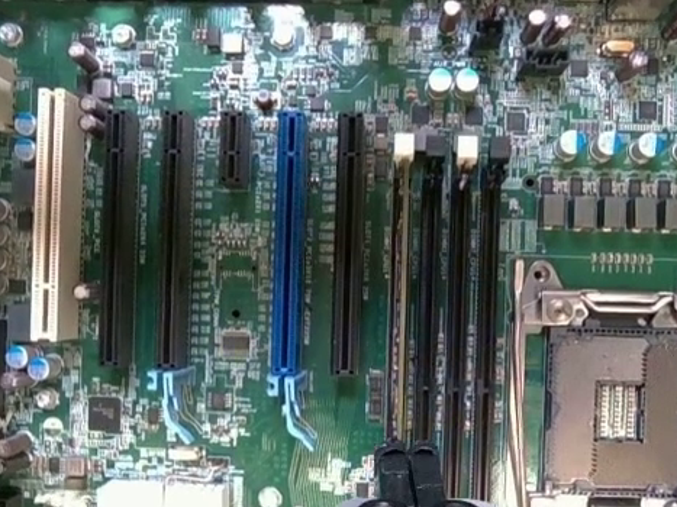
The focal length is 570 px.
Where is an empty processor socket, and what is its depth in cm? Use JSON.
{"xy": [619, 400], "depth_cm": 19.8}
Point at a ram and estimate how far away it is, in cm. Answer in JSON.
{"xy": [402, 313], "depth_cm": 19.9}
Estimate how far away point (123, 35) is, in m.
0.204
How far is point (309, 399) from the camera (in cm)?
20.4
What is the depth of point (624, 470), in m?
0.197
